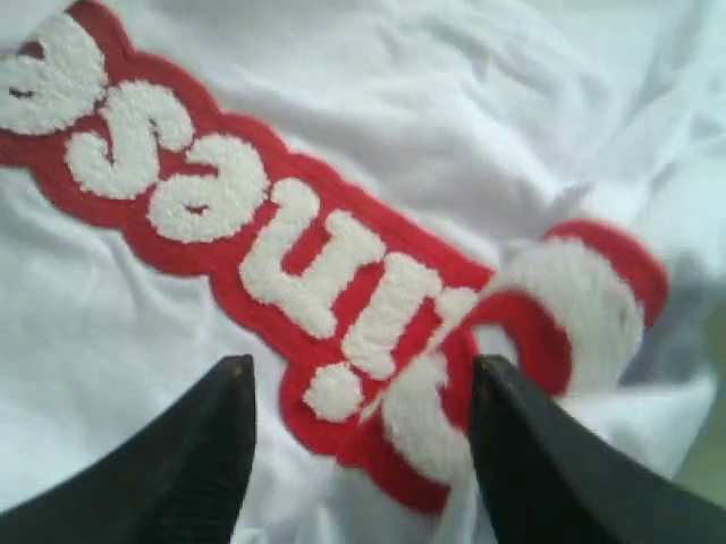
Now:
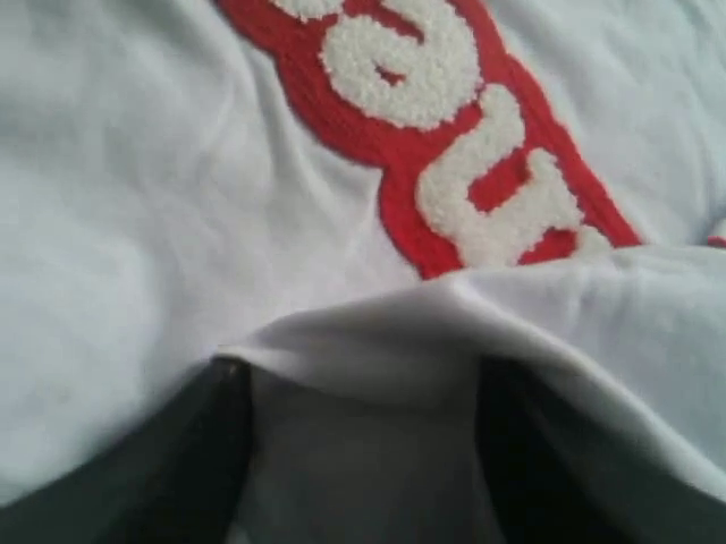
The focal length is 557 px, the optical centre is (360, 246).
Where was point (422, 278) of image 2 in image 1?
[263, 339]
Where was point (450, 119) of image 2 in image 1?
[250, 220]
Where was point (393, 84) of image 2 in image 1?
[200, 214]
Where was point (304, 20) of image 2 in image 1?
[133, 198]
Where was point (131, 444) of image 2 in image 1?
on the gripper
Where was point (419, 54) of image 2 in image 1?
[215, 185]
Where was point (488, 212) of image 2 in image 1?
[300, 274]
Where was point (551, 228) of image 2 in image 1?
[360, 266]
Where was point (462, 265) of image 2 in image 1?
[288, 320]
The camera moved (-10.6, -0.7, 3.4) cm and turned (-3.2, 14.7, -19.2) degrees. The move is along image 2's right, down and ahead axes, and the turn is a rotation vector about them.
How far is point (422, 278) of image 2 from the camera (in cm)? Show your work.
Match in image 1: (263, 339)
Lens distortion: small
Without the rotation = (263, 339) rotated by (3.2, -14.7, 19.2) degrees = (86, 249)
Parallax in x = 86 - 422 = -336 px
Pixels from centre = 86 - 360 = -274 px
Depth = (focal length * move right - pixels from centre * move ahead) / parallax = (557 * (-10.6) - (-274) * 3.4) / (-336) = (-5904.2 - (-931.6)) / (-336) = -4972.6 / (-336) = 14.8 cm
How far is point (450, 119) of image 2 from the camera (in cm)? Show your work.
Match in image 1: (250, 220)
Lens distortion: small
Without the rotation = (250, 220) rotated by (3.2, -14.7, 19.2) degrees = (114, 122)
Parallax in x = 114 - 450 = -336 px
Pixels from centre = 114 - 360 = -246 px
Depth = (focal length * move right - pixels from centre * move ahead) / parallax = (557 * (-10.6) - (-246) * 3.4) / (-336) = (-5904.2 - (-836.4)) / (-336) = -5067.8 / (-336) = 15.1 cm
